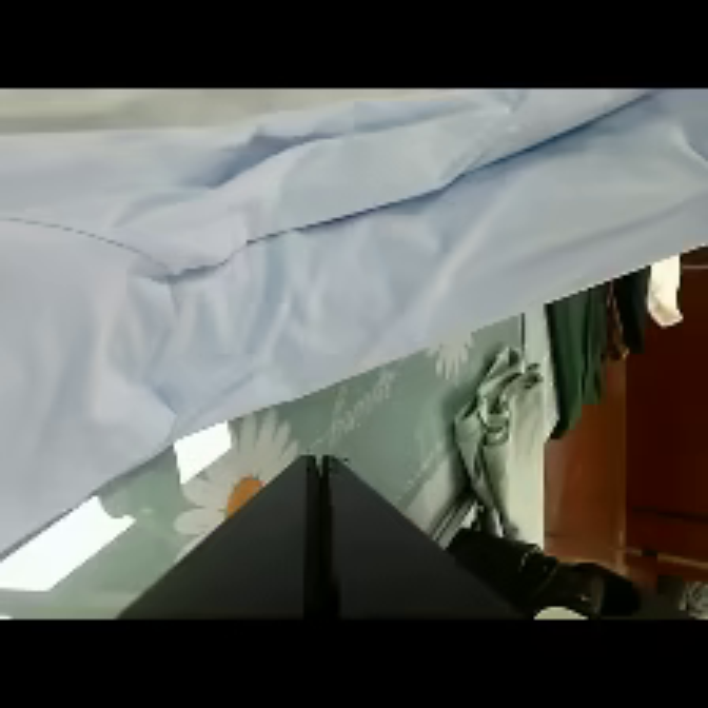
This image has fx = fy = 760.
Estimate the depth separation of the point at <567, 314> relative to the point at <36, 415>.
25.7 inches

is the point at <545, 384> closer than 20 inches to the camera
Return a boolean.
false

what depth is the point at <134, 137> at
13.9 inches

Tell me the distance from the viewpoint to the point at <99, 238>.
13.4 inches

